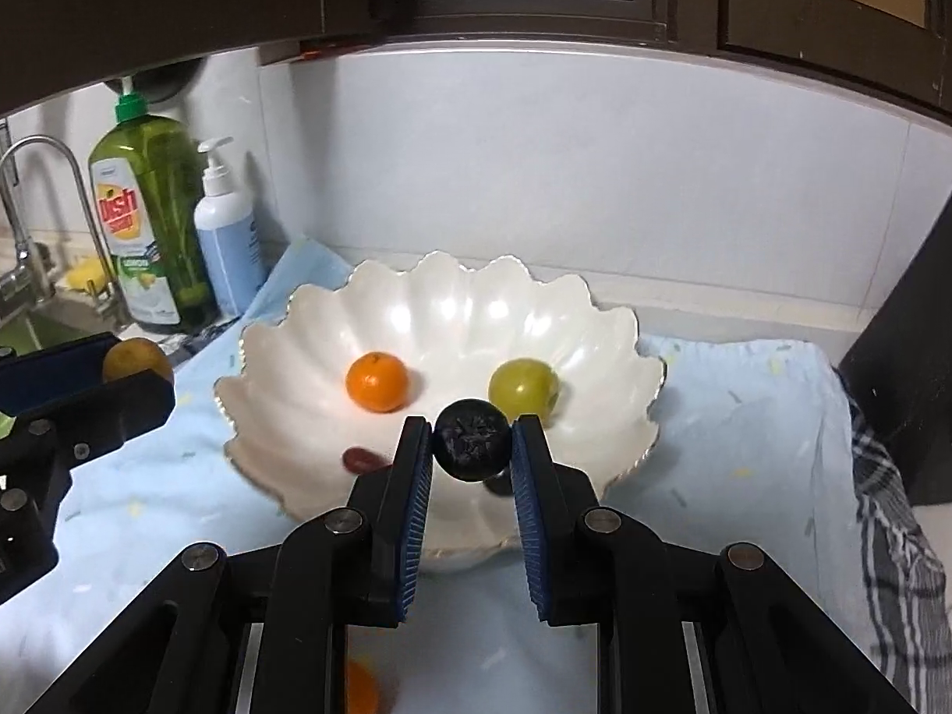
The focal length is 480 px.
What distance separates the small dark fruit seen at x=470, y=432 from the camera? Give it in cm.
It's 11.8 cm away.
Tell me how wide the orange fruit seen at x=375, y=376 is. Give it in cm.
About 4.6 cm, judging by the image.
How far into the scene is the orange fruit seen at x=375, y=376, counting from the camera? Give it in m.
The camera is 0.326 m from the orange fruit seen at x=375, y=376.
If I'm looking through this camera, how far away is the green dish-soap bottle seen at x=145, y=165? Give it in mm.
Roughly 351 mm.
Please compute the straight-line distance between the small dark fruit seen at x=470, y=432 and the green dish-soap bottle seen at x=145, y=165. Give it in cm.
roughly 40.6 cm
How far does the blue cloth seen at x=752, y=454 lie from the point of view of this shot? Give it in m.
Roughly 0.285 m.
